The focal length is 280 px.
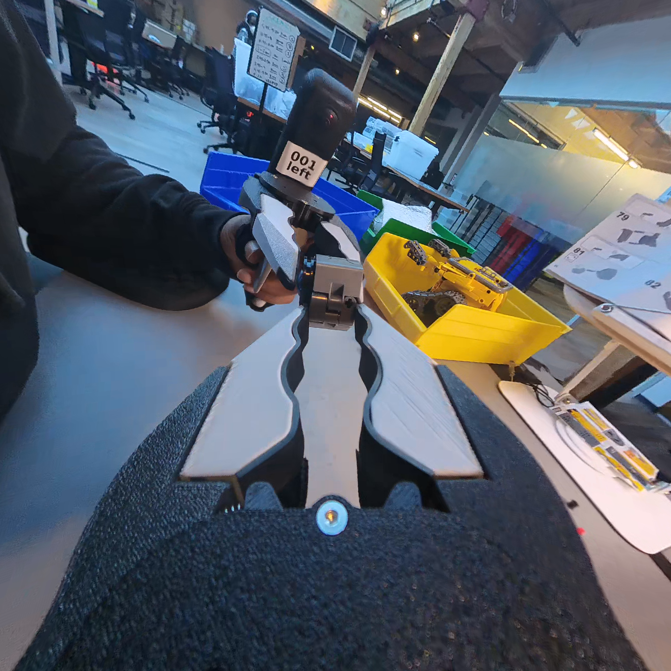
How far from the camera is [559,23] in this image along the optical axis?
3.690 meters

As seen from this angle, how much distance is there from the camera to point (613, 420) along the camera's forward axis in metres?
2.180

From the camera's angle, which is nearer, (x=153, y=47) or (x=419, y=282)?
(x=419, y=282)

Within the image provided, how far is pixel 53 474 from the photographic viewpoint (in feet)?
0.518

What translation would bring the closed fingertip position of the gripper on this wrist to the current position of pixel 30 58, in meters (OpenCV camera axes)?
(-0.232, -0.196, 0.062)

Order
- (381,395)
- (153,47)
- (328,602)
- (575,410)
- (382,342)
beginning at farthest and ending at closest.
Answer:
1. (153,47)
2. (575,410)
3. (382,342)
4. (381,395)
5. (328,602)

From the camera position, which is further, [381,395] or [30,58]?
[30,58]

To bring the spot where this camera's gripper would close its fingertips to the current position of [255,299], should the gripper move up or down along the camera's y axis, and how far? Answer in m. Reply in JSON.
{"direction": "up", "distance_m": 0.023}

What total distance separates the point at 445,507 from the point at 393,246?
48.7 centimetres

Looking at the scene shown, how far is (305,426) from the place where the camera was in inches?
9.72

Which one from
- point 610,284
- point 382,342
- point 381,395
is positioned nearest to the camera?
point 381,395

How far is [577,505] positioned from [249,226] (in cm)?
42.4

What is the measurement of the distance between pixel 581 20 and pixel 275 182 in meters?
6.283

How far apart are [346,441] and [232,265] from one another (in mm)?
204

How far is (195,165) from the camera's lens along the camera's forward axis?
9.654ft

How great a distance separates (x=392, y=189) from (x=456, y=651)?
4.571 meters

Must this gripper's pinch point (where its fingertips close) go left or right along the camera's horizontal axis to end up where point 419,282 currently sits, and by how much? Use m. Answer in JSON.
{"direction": "right", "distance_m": 0.166}

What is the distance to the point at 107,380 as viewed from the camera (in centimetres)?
21.0

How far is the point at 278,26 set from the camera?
5.508 feet

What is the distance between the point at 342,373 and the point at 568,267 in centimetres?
35.5

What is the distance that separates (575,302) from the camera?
0.378 m

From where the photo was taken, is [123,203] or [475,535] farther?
[123,203]

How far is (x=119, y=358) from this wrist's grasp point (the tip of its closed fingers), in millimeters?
192

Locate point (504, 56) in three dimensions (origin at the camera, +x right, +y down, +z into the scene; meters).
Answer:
(2.858, -4.711, 4.753)

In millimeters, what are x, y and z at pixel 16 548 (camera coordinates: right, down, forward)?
(-150, 100, 133)

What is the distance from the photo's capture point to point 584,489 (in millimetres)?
321

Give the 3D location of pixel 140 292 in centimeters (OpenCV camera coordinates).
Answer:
(-19.2, -4.2, 27.7)
